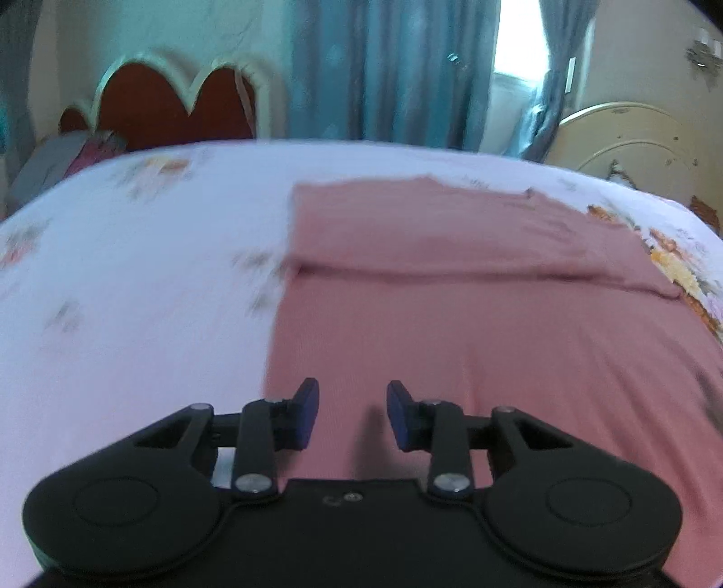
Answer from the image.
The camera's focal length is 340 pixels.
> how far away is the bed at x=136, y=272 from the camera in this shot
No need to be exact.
25 cm.
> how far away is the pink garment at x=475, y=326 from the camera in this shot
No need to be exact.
21 cm.
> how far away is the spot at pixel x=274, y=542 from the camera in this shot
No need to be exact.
4 cm.
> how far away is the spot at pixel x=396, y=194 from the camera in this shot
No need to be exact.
38 cm.
